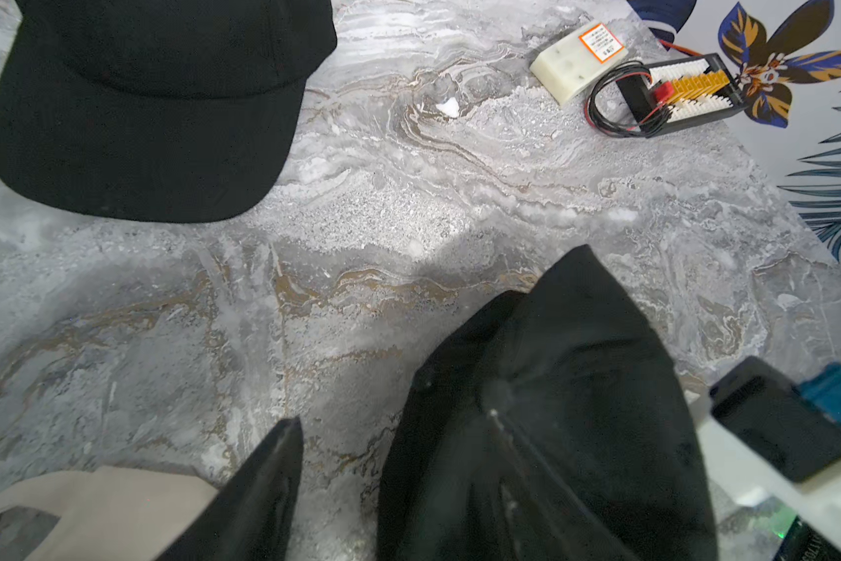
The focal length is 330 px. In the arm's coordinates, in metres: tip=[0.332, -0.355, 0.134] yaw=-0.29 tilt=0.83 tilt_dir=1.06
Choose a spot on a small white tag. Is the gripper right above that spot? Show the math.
Small white tag: pixel (599, 39)
Going straight down, the gripper lands at: (351, 404)
Gap right in the image ≈ 0.232 m
Gap up in the image ≈ 0.309 m
Image right, in the arm's axes = (cos(yaw), sin(yaw)) = (cos(-0.29), sin(-0.29)) = (0.958, -0.286)
Image up, in the arm's axes = (-sin(yaw), cos(yaw)) = (0.286, 0.958)
Move = gap right × image right + gap up × image up = 0.232 × (0.958, -0.286) + 0.309 × (0.286, 0.958) = (0.311, 0.230) m
Goal = tip + move = (0.332, -0.355) + (0.311, 0.230) = (0.643, -0.125) m
Length of the move = √(0.311² + 0.230²) = 0.387 m
Lined up (within 0.02 m)? 0.387 ≥ 0.02, so no
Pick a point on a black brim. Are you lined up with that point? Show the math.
Black brim: pixel (101, 150)
Going straight down, the gripper lands at: (351, 404)
Gap right in the image ≈ -0.156 m
Gap up in the image ≈ 0.136 m
Image right, in the arm's axes = (cos(yaw), sin(yaw)) = (cos(-0.29), sin(-0.29)) = (0.958, -0.286)
Image up, in the arm's axes = (-sin(yaw), cos(yaw)) = (0.286, 0.958)
Move = gap right × image right + gap up × image up = -0.156 × (0.958, -0.286) + 0.136 × (0.286, 0.958) = (-0.111, 0.175) m
Goal = tip + move = (0.332, -0.355) + (-0.111, 0.175) = (0.221, -0.180) m
Length of the move = √((-0.111)² + 0.175²) = 0.207 m
Lined up (within 0.02 m)? 0.207 ≥ 0.02, so no
